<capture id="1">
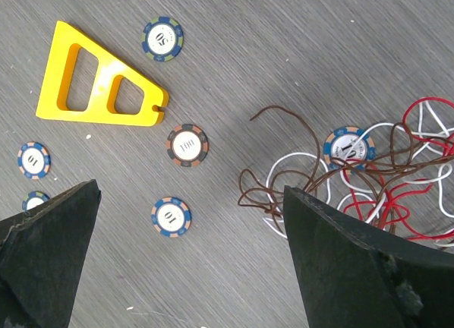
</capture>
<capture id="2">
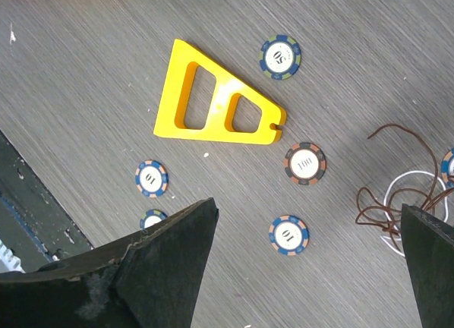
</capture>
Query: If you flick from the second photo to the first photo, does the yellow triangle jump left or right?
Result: left
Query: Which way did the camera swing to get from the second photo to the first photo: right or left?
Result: right
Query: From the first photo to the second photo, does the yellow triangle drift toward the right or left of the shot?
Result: right
